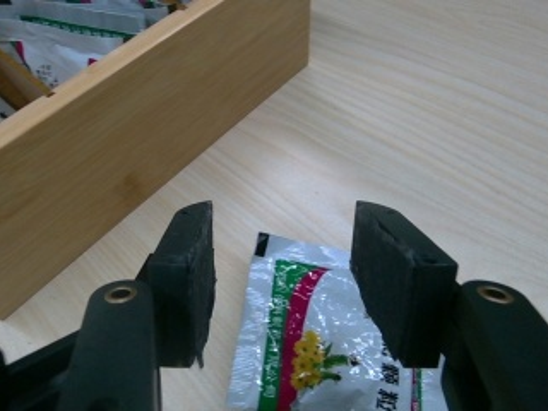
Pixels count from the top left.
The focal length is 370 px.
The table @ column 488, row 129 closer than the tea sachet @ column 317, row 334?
No.
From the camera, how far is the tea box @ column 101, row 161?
Roughly 16cm.
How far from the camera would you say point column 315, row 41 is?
Roughly 27cm.
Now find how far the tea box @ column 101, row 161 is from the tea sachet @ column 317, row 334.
Roughly 12cm.
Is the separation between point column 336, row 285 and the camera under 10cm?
No.
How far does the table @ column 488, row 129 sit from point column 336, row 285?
Roughly 13cm.
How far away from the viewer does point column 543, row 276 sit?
Roughly 17cm.
